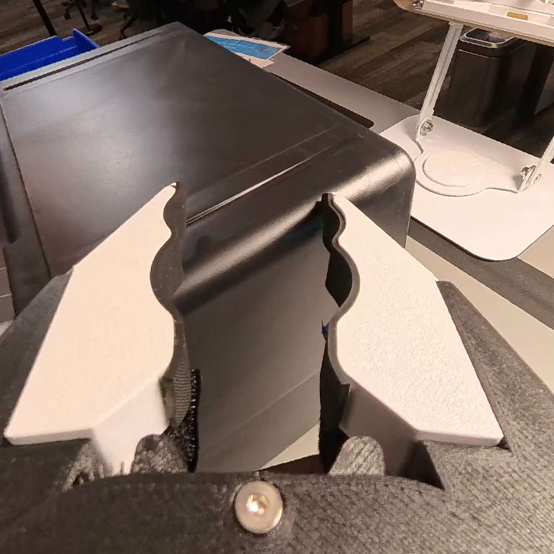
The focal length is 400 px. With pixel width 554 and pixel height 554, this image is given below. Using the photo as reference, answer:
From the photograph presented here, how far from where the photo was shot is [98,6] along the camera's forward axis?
3.97 m

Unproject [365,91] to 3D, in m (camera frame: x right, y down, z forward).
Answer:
(0.137, -0.291, 0.598)

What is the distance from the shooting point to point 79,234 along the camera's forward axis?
15.7 centimetres

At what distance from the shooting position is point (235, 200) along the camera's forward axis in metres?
0.16

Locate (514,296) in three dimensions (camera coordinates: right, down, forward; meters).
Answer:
(0.205, 0.013, 0.363)

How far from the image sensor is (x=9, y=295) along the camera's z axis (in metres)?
0.26

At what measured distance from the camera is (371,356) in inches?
3.09

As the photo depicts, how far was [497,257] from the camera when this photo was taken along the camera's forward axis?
15.13 inches

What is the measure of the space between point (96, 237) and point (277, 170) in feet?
0.26

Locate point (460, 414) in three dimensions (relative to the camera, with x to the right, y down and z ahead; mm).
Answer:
(30, 22, 71)

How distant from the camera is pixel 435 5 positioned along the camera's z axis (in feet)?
1.24

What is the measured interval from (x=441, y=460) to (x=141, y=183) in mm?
153

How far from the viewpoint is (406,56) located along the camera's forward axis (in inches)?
95.45

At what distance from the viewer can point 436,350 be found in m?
0.08
